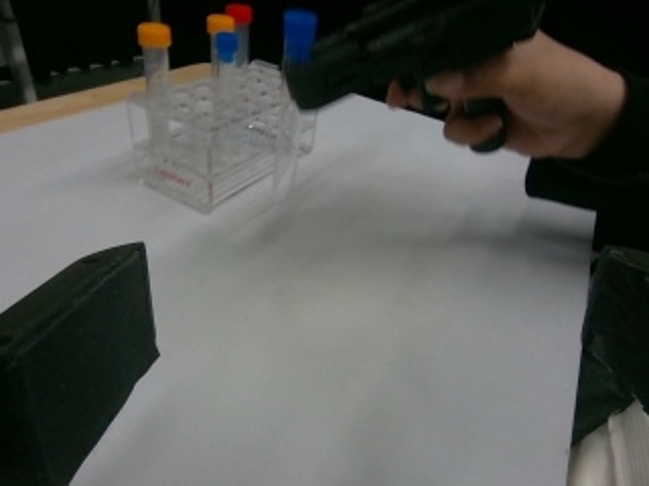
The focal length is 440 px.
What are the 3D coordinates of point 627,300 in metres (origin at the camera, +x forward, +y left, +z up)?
(0.075, -0.052, -0.010)

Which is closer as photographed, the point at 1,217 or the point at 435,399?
the point at 435,399

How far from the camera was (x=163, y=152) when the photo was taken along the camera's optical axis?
343 mm

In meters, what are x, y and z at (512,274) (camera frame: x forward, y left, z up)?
(0.332, -0.142, -0.024)

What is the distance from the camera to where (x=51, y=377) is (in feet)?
0.201

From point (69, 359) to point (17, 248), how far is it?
275 millimetres

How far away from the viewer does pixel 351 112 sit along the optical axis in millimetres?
562

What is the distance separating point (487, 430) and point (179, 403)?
0.155m

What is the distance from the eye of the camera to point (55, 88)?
2036 mm

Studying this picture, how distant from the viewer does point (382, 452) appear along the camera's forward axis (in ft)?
0.678

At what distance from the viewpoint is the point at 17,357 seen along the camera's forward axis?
0.055 m

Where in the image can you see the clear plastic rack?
(215, 142)

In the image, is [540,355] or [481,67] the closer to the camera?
[481,67]

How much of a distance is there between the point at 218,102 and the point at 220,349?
0.660ft

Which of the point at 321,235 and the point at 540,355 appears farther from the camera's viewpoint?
the point at 321,235

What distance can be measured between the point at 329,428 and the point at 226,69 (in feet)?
0.936

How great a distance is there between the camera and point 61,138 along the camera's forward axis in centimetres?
40.9

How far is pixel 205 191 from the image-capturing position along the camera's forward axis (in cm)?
34.3
